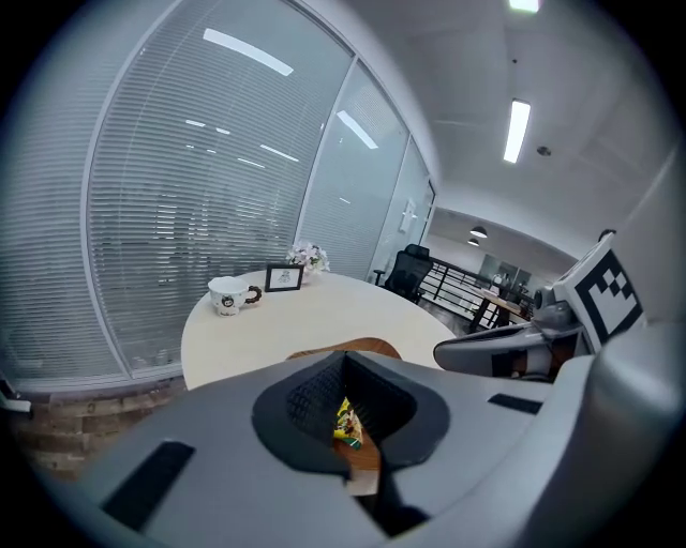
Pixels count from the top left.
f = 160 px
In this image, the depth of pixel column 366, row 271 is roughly 72.6 inches.
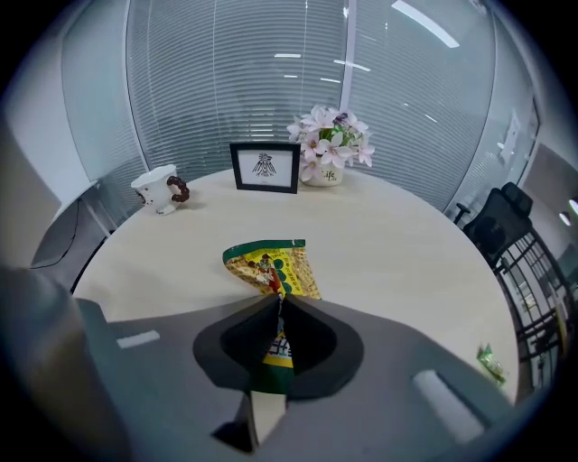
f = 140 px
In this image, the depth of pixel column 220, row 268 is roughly 6.5 inches.
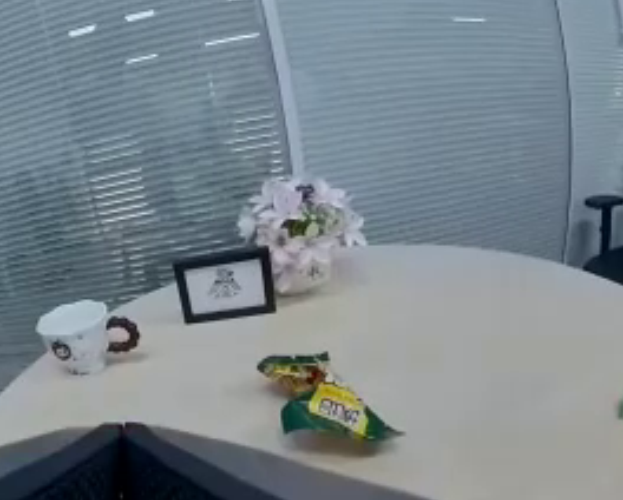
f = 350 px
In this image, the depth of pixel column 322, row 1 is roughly 32.7 inches.
